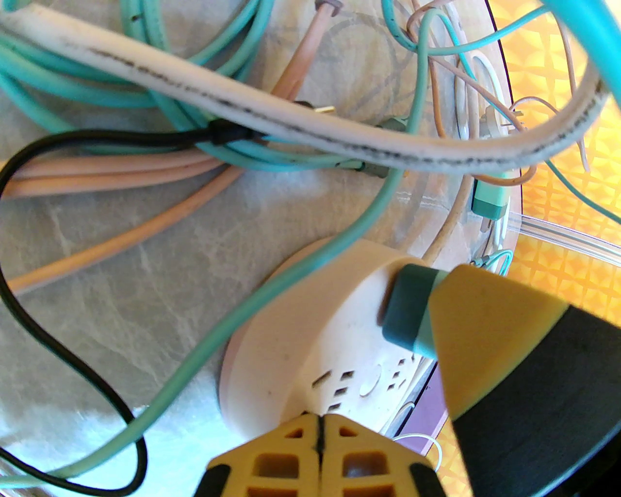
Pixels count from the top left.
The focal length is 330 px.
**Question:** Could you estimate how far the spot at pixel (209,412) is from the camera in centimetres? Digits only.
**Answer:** 9.9

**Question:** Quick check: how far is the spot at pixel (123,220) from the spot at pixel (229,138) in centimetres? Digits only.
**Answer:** 3.0

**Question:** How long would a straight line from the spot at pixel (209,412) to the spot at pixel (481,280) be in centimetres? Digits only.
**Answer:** 9.4

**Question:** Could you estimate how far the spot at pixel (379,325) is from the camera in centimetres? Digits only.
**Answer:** 10.5

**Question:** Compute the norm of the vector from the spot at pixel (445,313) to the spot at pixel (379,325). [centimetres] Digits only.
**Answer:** 3.1

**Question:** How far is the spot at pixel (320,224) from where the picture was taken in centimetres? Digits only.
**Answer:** 11.4

